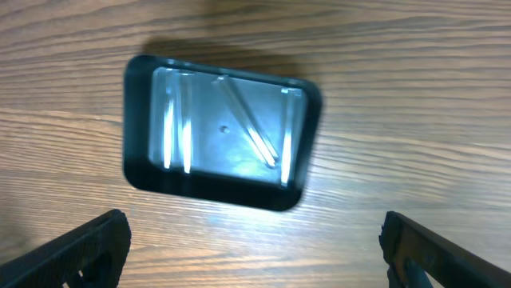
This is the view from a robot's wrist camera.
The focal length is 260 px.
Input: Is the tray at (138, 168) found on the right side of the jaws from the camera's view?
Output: no
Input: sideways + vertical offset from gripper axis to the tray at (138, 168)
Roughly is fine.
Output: 128 mm to the left, then 80 mm down
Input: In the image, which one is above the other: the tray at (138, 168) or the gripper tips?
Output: the tray at (138, 168)
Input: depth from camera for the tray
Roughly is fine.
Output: 281 mm
